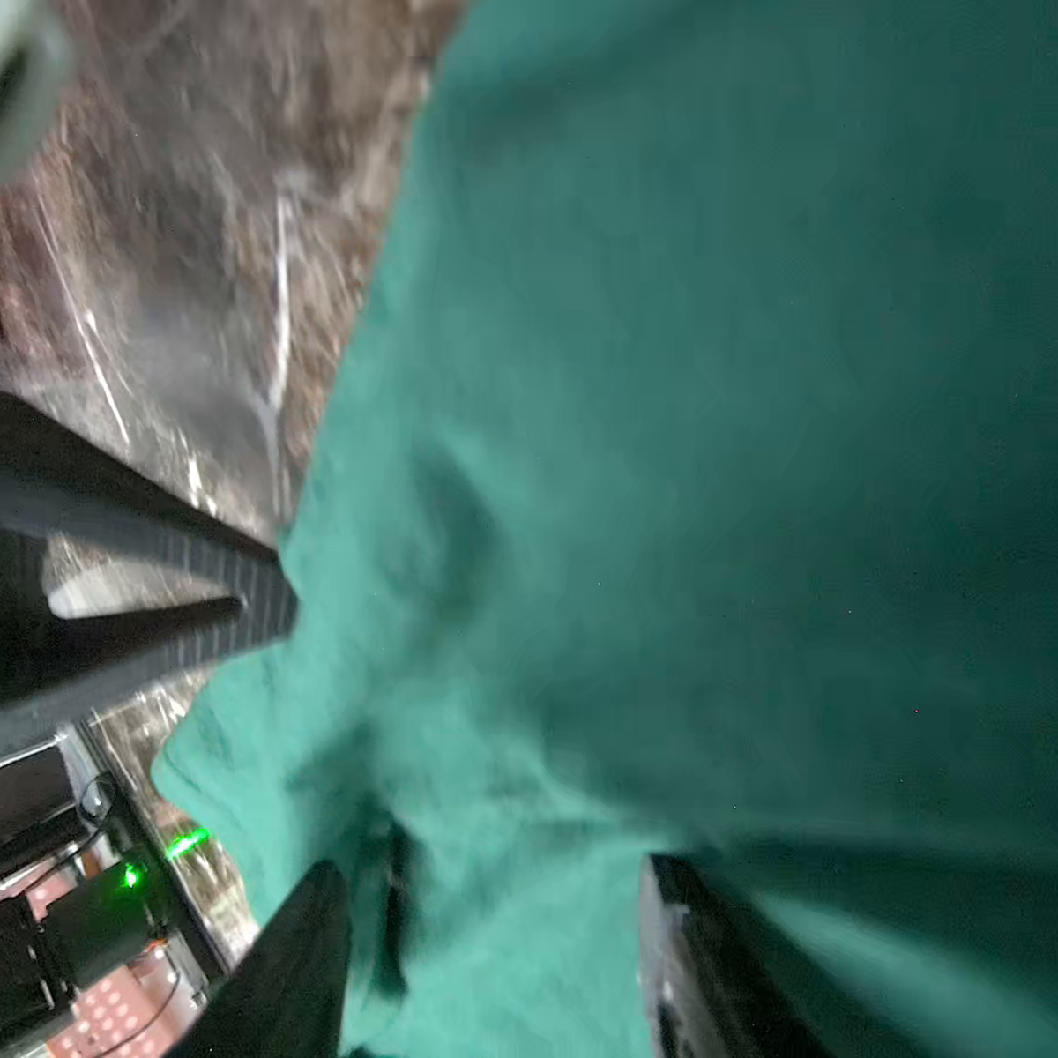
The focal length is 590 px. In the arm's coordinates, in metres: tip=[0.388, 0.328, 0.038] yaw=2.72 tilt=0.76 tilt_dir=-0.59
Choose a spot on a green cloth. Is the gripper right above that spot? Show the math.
Green cloth: at (817, 541)
Where the gripper would land: (548, 822)
Gap right in the image ~ 0.032 m
Gap up in the image ~ 0.057 m
Image right, in the arm's axes = (cos(yaw), sin(yaw)) = (cos(2.72), sin(2.72)) = (-0.912, 0.409)
Image up, in the arm's axes = (-sin(yaw), cos(yaw)) = (-0.409, -0.912)
Move = gap right * image right + gap up * image up = 0.032 * (-0.912, 0.409) + 0.057 * (-0.409, -0.912) = (-0.052, -0.039) m
New position = tip + move = (0.388, 0.328) + (-0.052, -0.039) = (0.336, 0.289) m
Length of the move = sqrt((-0.052)**2 + (-0.039)**2) = 0.065 m
Lined up (within 0.02 m)? 0.065 >= 0.02, so no
